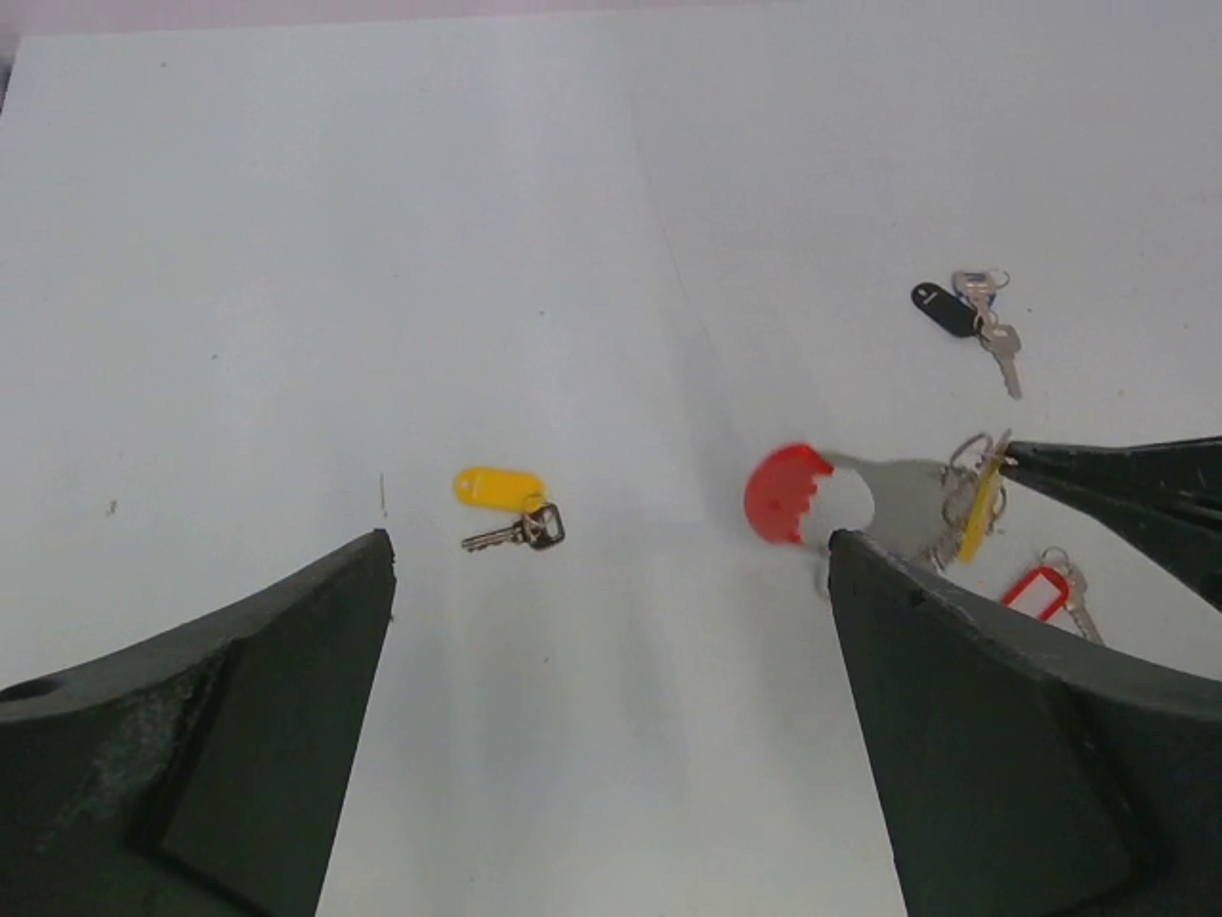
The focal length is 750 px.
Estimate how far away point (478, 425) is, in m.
0.42
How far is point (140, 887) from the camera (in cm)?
7.5
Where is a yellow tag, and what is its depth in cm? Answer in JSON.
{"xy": [489, 488], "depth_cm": 39.8}
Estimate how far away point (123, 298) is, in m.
0.44
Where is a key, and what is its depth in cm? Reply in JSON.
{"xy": [999, 339], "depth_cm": 46.2}
